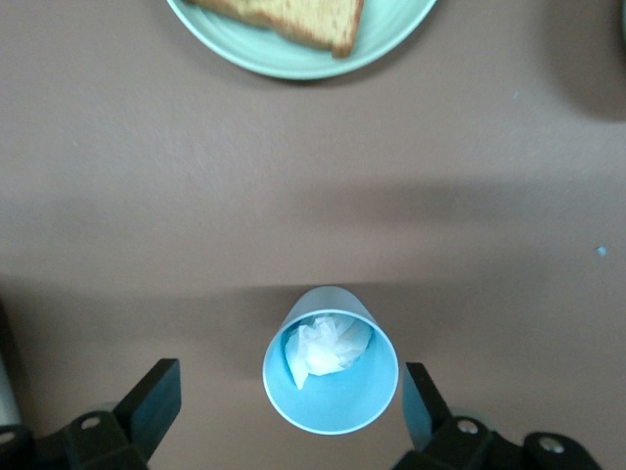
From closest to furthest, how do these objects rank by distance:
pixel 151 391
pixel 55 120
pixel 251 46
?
pixel 151 391 < pixel 251 46 < pixel 55 120

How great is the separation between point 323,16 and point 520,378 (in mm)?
304

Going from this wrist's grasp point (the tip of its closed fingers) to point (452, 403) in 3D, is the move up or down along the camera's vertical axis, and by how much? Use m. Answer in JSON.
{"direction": "down", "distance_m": 0.071}

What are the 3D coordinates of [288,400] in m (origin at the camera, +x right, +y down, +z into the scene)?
(-0.017, 0.099, 0.232)

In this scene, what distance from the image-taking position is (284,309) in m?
0.294

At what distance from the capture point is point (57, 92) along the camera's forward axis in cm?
27.0

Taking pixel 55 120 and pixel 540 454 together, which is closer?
pixel 540 454

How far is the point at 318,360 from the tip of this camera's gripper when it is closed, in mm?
93

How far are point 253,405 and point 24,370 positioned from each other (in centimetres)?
18.9

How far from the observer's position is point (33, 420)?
12.34 inches

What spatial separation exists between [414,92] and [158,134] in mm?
185

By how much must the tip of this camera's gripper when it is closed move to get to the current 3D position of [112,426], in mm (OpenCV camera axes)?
(-45, -11, -62)

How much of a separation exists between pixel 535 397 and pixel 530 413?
0.015 metres

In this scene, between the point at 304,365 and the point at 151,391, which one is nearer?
the point at 151,391

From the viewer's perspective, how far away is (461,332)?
0.967ft

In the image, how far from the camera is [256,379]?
30.4 centimetres

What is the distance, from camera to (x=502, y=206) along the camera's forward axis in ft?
0.912

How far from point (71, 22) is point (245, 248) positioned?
19.9cm

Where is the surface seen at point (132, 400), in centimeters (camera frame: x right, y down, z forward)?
(-5.7, 5.0, 11.7)

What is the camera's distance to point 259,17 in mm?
240

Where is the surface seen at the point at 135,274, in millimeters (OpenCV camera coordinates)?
(-140, 27, 292)

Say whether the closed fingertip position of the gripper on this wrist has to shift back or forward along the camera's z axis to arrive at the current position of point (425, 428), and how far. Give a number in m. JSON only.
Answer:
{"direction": "back", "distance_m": 0.046}

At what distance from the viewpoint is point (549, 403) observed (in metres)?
0.303

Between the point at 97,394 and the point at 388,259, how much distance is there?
261 mm

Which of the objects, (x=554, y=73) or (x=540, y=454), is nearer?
(x=540, y=454)

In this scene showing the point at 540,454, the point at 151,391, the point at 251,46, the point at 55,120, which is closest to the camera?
the point at 540,454

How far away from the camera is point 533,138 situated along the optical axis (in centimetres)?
27.0
